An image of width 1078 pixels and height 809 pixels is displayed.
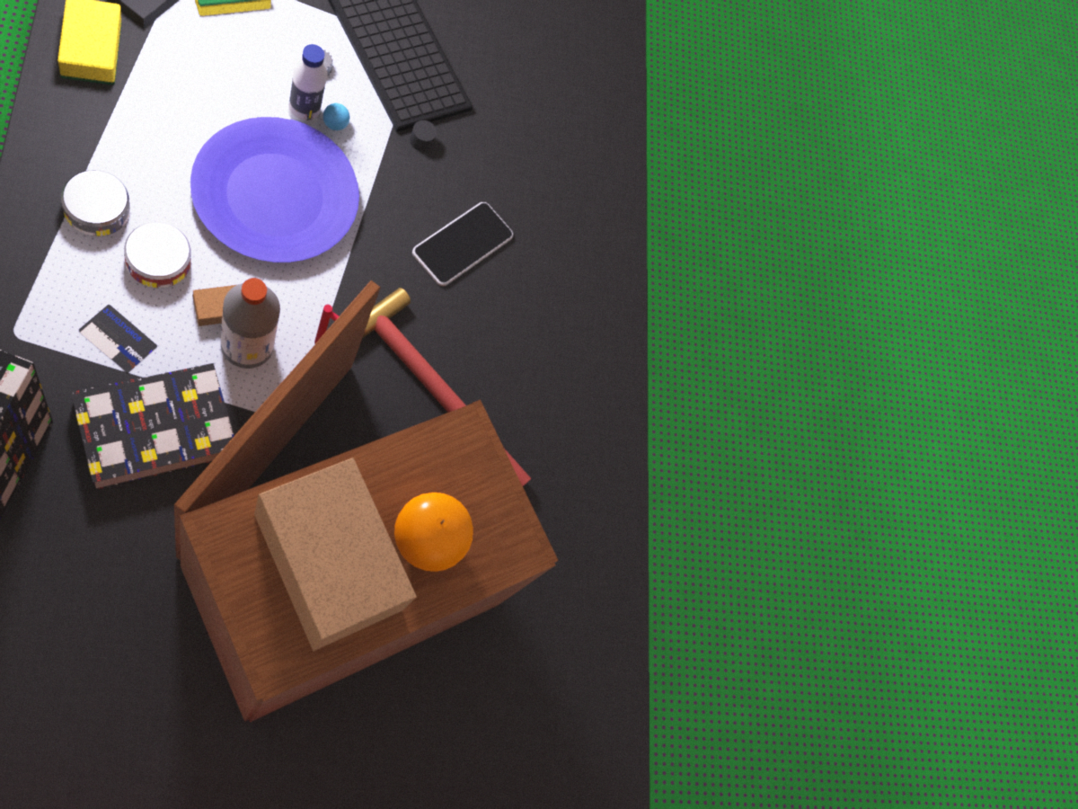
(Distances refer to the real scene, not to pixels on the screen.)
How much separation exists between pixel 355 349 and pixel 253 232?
0.254 m

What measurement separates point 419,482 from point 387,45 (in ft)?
2.628

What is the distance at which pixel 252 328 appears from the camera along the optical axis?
138.7 centimetres

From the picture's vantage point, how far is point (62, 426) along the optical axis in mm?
1407

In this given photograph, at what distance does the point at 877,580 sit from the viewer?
2440 millimetres

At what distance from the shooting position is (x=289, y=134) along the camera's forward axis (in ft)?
5.315

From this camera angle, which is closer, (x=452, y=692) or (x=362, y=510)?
(x=362, y=510)

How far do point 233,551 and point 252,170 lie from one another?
659mm

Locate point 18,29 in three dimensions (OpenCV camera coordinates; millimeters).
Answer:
(-1069, -770, 2300)

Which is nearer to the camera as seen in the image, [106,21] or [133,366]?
[133,366]

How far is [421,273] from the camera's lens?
1623 mm

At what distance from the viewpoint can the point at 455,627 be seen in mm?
1463

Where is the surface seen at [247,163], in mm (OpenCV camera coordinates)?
(-416, -344, 1598)

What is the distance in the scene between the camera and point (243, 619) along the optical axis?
1.140 m

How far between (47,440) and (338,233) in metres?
0.475

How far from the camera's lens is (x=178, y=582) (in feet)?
4.540

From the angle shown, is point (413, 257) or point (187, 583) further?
point (413, 257)

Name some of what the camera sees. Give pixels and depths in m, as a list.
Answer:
- plate [274,189]: 1.596 m
- ball [336,116]: 1.628 m
